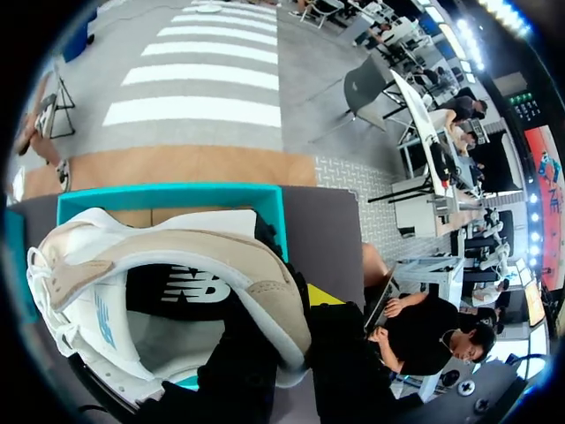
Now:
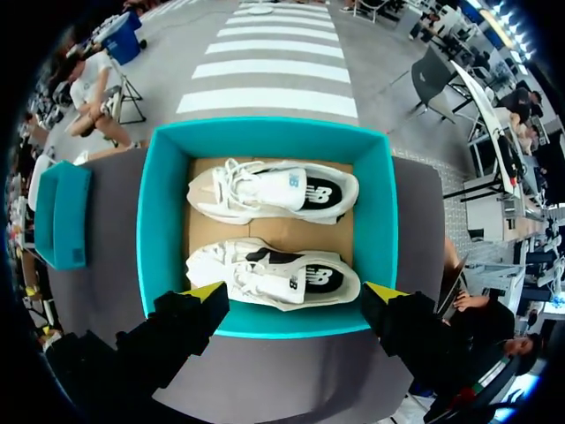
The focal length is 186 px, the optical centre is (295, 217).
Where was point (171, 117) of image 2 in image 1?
[97, 129]
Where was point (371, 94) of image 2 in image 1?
[299, 101]
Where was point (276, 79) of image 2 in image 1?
[203, 87]
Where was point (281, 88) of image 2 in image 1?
[206, 97]
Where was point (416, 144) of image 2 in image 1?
[341, 151]
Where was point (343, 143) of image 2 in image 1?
[235, 195]
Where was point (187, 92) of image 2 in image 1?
[116, 100]
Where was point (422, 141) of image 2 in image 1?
[348, 148]
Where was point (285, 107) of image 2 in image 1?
[208, 118]
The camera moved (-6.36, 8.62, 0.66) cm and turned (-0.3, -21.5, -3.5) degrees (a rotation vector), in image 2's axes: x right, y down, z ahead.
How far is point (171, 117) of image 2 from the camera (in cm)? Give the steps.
In image 1: (97, 129)
Lens distortion: too large to triangulate
Estimated depth ≈ 109.3 cm
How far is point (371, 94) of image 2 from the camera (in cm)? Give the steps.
In image 1: (299, 101)
Lens distortion: too large to triangulate
Estimated depth ≈ 134.4 cm
